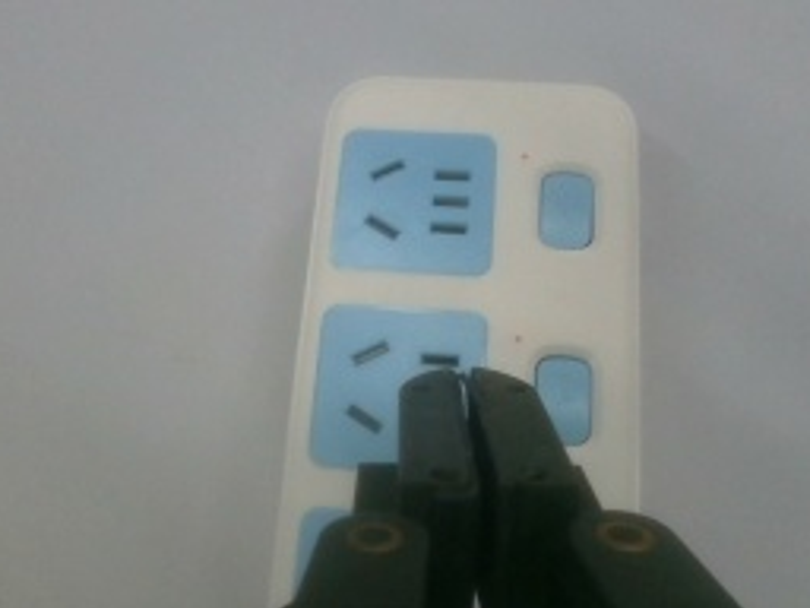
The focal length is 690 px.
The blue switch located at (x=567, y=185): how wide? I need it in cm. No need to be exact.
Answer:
1 cm or so.
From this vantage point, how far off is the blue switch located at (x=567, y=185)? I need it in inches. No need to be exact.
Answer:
It's about 6 in away.
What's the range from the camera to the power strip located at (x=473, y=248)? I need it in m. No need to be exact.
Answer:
Around 0.15 m.
